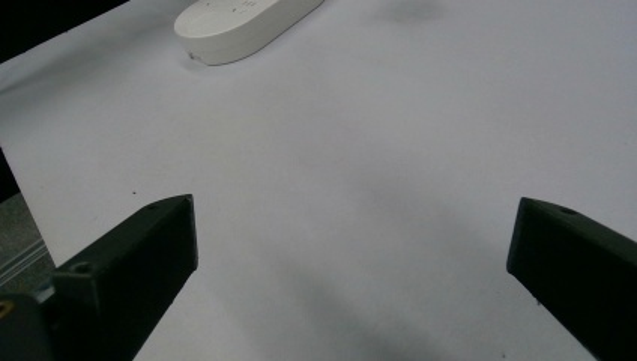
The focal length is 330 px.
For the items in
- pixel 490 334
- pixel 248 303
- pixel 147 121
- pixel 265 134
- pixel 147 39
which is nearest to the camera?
pixel 490 334

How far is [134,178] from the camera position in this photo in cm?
23.7

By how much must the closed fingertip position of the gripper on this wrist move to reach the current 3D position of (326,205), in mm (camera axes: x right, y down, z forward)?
(-4, 8, 72)

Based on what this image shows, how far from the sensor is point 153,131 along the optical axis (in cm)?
26.7

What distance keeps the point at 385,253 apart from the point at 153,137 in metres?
0.207

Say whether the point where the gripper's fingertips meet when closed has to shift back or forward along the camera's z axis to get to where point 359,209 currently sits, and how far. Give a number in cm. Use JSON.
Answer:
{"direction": "forward", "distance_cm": 6.5}

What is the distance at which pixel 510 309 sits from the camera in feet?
0.432

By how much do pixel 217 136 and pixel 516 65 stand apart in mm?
214

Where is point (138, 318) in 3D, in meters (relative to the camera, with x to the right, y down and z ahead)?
(-0.038, 0.029, 0.069)

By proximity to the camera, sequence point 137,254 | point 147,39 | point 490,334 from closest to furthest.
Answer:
1. point 137,254
2. point 490,334
3. point 147,39

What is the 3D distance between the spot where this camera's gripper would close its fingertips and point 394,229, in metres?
0.063

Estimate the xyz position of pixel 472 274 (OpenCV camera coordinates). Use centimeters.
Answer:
(6.8, 4.2, 14.3)

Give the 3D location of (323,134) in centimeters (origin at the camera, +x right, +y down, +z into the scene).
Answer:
(0.4, -3.0, 21.9)

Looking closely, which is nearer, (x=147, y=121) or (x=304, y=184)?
(x=304, y=184)

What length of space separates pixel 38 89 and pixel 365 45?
0.376m

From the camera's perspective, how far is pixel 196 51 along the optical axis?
30.3 cm

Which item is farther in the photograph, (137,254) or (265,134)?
(265,134)

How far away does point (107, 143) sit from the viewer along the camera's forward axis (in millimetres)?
273

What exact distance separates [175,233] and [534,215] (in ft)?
0.287

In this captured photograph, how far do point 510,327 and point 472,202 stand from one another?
0.194 feet

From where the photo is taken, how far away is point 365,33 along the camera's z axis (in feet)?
0.929

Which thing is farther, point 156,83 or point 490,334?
point 156,83

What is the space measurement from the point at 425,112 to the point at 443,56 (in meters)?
0.061

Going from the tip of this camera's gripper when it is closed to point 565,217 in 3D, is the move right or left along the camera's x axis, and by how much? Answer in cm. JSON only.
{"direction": "right", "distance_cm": 4.6}

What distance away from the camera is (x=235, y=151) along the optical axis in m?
0.230

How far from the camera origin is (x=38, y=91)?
372 mm

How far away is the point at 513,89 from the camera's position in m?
0.204
